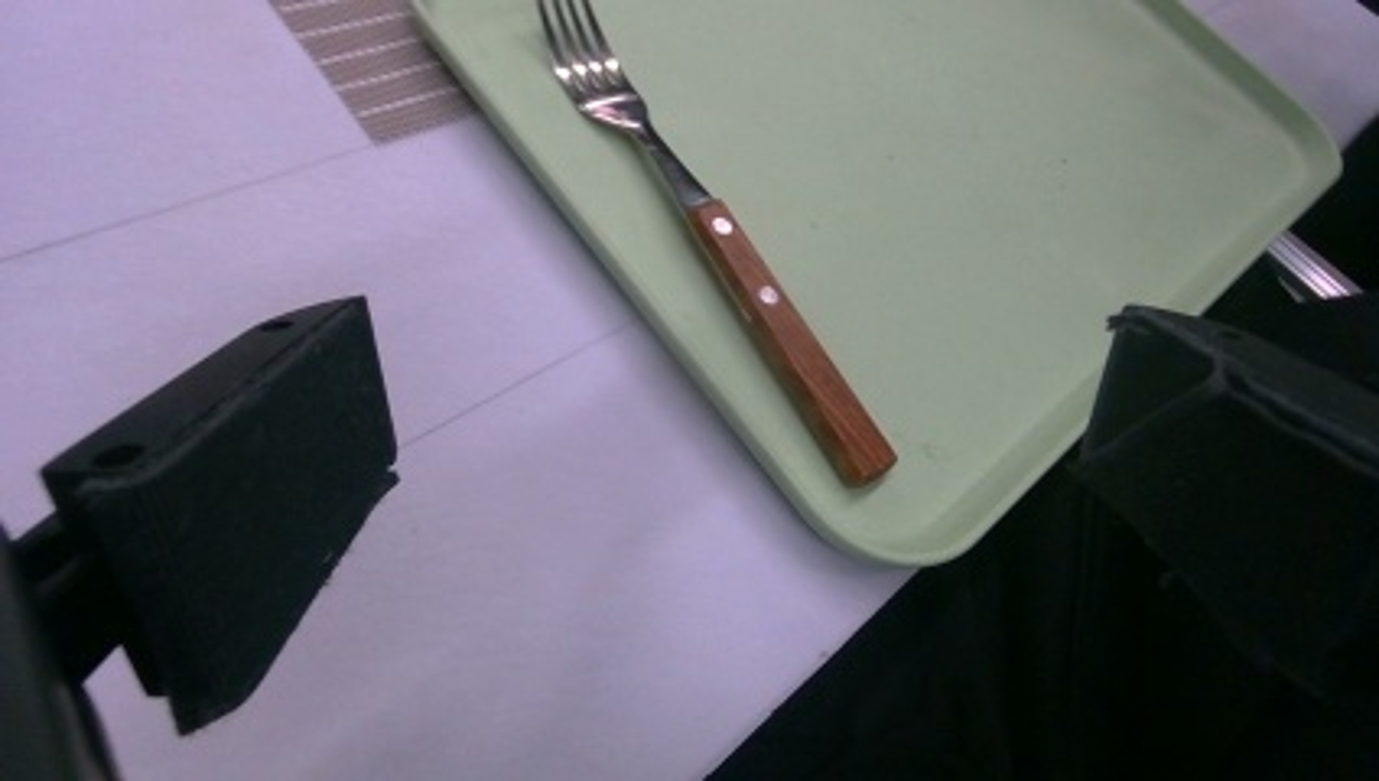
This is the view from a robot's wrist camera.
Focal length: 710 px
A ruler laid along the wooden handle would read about 9.8cm.
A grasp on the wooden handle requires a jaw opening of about 1.6cm.
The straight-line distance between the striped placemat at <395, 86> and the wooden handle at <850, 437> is 18.4cm.
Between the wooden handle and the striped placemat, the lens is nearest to the wooden handle.
